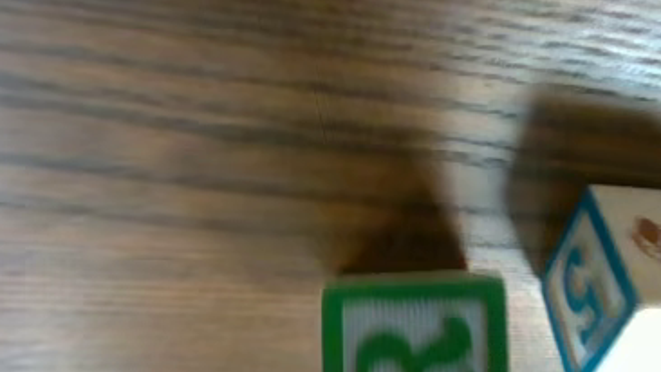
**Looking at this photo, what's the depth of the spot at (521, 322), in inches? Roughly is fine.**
Depth: 5in.

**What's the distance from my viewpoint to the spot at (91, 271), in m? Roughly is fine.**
Around 0.12m.

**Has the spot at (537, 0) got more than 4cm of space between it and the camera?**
Yep

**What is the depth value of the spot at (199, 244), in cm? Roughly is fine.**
Depth: 11cm.

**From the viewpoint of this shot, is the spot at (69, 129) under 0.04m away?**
Nope

